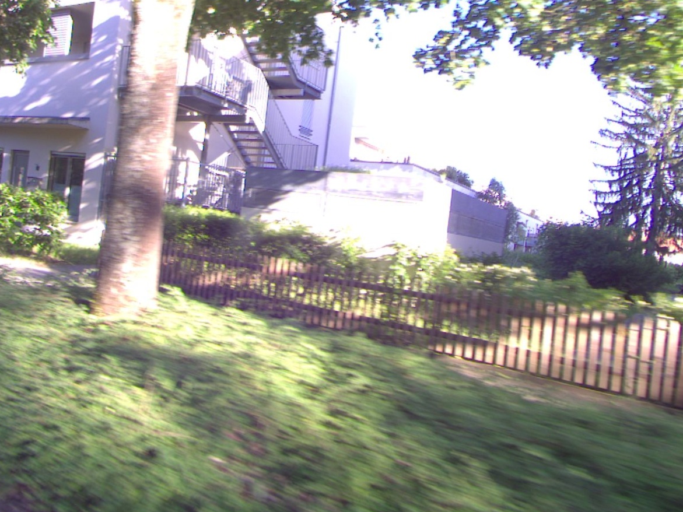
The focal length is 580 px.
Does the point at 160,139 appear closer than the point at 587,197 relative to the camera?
Yes

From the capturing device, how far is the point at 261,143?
19191 mm

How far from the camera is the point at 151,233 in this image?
4.35m

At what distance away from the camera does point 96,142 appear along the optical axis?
15844mm

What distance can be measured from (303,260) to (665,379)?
468 centimetres

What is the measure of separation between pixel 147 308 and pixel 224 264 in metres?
4.44

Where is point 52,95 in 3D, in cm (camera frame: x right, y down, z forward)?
(-878, -467, 1693)

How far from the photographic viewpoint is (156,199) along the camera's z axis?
4.36 metres

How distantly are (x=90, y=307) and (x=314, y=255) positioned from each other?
13.8ft

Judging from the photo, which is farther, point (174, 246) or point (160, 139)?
point (174, 246)

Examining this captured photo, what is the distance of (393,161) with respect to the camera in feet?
163

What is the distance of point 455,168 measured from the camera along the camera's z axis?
51930mm

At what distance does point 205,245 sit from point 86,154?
878cm

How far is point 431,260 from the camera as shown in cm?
1096

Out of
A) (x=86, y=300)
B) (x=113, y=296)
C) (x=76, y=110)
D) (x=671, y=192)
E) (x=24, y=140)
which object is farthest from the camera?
(x=671, y=192)

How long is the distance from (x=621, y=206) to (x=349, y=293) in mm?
49583

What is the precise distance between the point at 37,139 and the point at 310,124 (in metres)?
11.1

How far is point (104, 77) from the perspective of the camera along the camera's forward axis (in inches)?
621

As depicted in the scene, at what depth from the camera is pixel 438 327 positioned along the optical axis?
7.29 metres

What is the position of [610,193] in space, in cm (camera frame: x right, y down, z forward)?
(2485, -558, 5456)

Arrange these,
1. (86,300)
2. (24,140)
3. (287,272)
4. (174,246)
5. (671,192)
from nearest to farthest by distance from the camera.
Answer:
(86,300), (287,272), (174,246), (24,140), (671,192)

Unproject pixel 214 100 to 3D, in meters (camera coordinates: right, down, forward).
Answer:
(-3.40, -4.00, 15.10)

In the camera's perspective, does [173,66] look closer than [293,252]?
Yes
